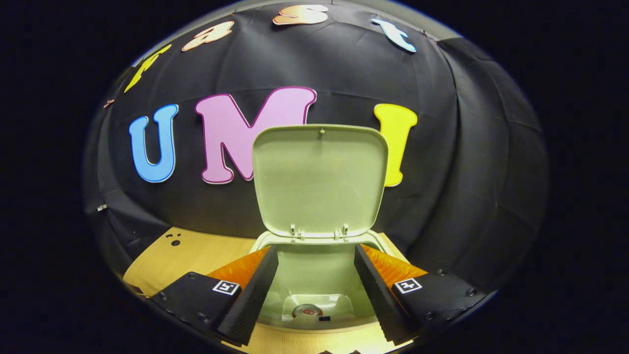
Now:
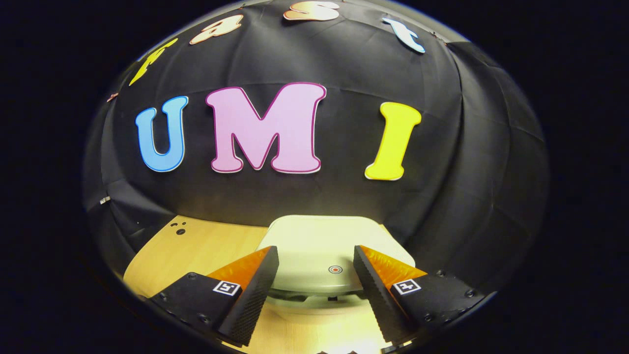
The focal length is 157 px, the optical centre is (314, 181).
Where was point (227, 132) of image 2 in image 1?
[217, 141]
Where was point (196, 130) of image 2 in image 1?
[186, 139]
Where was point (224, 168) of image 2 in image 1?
[215, 179]
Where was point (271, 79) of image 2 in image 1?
[260, 84]
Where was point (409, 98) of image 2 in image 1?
[403, 99]
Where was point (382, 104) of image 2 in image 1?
[376, 106]
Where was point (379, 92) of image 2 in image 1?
[372, 94]
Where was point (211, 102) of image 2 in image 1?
[200, 110]
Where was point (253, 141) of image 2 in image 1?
[243, 150]
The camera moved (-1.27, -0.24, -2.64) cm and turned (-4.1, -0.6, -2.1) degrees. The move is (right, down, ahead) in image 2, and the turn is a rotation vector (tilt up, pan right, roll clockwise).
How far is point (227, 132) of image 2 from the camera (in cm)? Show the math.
Match in image 1: (217, 141)
Lens distortion: too large to triangulate
Depth by eye ≈ 39.1 cm
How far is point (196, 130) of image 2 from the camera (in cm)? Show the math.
Match in image 1: (186, 139)
Lens distortion: too large to triangulate
Depth by eye ≈ 37.1 cm
